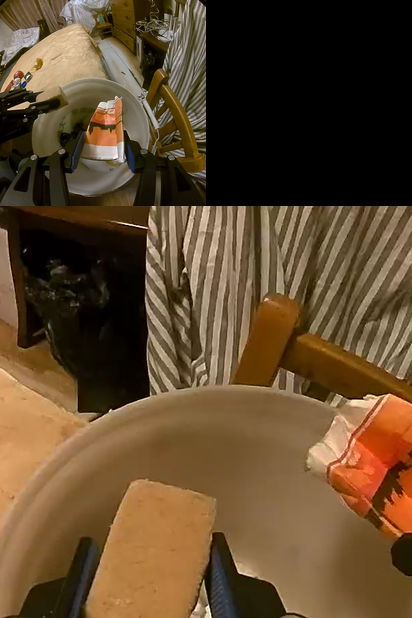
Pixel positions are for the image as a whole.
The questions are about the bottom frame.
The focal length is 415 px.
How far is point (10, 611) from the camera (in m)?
0.145
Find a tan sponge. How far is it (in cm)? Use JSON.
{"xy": [153, 561], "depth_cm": 9.9}
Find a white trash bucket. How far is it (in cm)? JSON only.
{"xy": [82, 449], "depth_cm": 18.9}
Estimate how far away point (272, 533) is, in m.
0.298
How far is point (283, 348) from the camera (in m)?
0.311
